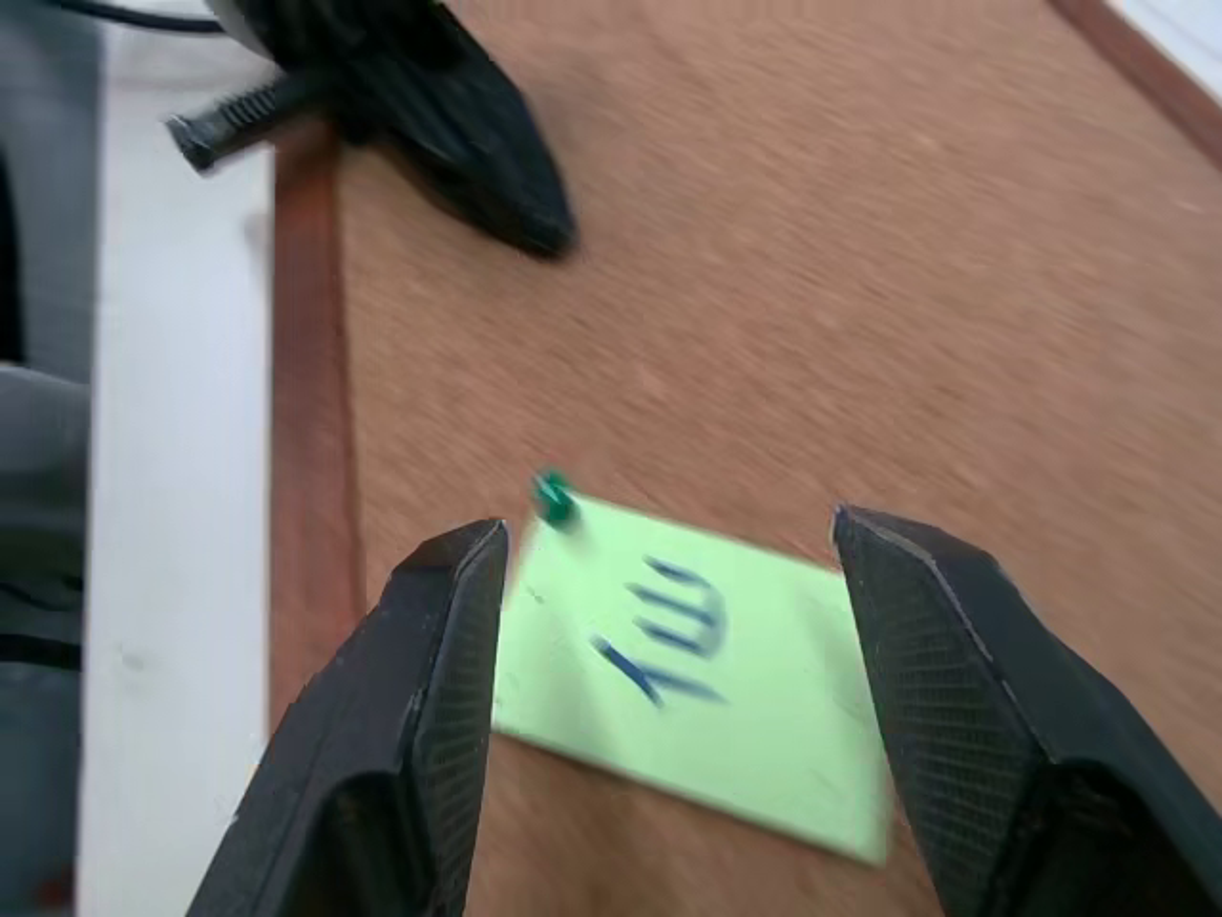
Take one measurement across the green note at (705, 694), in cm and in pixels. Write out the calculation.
True size ≈ 4.9 cm
Edge pixels: (673, 791), (755, 548)
Apparent size = √((755 − 673)² + (791 − 548)²) = 256 px
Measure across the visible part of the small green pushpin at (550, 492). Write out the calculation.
True size ≈ 1.2 cm
Edge pixels: (543, 472), (562, 524)
Apparent size = √((562 − 543)² + (524 − 472)²) = 55 px
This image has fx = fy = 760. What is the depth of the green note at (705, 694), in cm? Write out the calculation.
Distance = focal length × true size / apparent size = 760 × 4.9 / 256 = 14.5 cm
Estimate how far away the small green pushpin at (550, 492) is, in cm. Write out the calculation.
Distance = focal length × true size / apparent size = 760 × 1.2 / 55 = 16.6 cm
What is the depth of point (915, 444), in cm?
16.7
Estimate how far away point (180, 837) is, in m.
0.13
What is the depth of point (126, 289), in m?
0.19
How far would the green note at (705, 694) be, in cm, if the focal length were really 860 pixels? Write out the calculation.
Distance = focal length × true size / apparent size = 860 × 4.9 / 256 = 16.5 cm
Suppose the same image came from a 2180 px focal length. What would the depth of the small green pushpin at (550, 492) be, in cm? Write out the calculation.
Distance = focal length × true size / apparent size = 2180 × 1.2 / 55 = 47.6 cm
